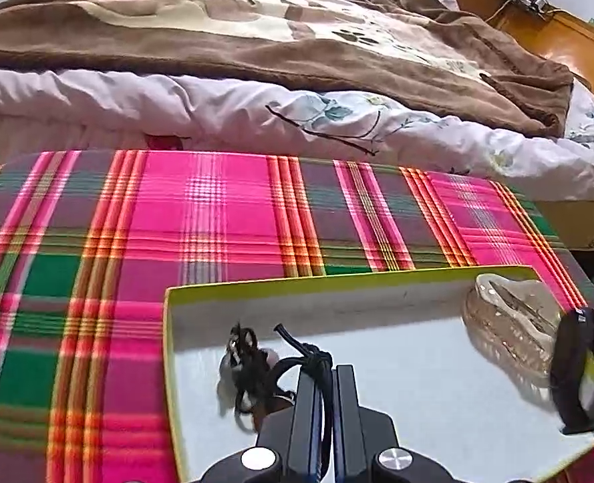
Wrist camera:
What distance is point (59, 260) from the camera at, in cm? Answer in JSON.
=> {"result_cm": 24.8}
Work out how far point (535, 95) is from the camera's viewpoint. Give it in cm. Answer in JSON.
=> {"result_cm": 105.3}
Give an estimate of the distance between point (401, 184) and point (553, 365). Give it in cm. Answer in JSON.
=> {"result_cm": 26.8}
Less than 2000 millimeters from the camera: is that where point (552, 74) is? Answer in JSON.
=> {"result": true}
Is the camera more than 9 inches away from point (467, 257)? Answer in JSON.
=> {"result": true}
